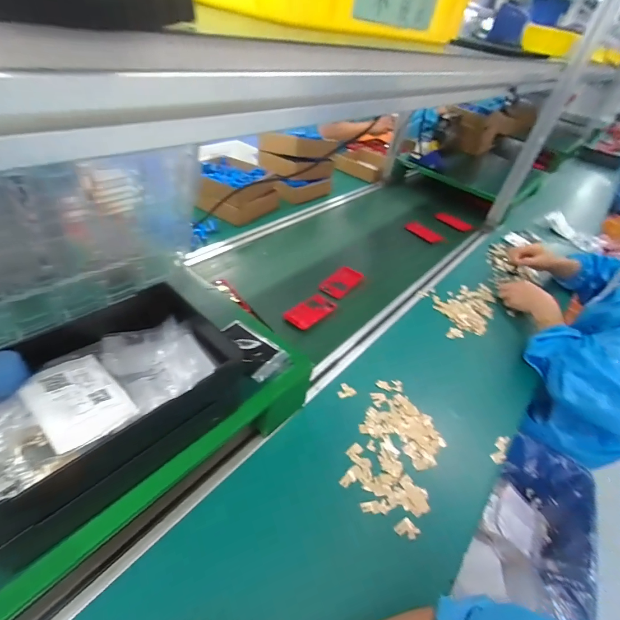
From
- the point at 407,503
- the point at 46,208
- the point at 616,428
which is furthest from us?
the point at 616,428

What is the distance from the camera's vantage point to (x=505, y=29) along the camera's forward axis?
4.004 feet

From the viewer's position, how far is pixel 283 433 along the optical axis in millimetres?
581

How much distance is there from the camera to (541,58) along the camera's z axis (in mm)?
969

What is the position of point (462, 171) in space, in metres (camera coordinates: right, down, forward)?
(0.713, -0.648, 1.626)

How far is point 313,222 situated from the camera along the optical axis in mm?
1082

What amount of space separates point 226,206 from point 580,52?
3.418ft

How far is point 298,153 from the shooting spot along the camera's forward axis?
1075 millimetres

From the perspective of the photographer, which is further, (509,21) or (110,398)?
(509,21)

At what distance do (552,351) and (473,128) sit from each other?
4.280 feet

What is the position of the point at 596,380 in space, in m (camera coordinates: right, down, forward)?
(0.525, 0.130, 0.637)

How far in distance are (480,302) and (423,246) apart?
28.1cm

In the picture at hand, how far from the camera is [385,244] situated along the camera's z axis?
1093 mm

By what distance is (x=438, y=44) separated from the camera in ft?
1.95

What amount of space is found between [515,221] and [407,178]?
0.51 metres

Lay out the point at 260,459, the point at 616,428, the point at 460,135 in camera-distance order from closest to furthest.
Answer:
the point at 260,459 < the point at 616,428 < the point at 460,135

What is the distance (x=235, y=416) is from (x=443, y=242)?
899 millimetres

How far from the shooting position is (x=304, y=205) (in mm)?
1180

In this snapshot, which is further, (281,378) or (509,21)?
(509,21)

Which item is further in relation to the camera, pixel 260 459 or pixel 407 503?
pixel 260 459

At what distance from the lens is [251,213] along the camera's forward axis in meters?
1.05

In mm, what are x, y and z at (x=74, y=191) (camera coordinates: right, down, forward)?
(-191, -95, 282)

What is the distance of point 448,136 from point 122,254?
61.90 inches
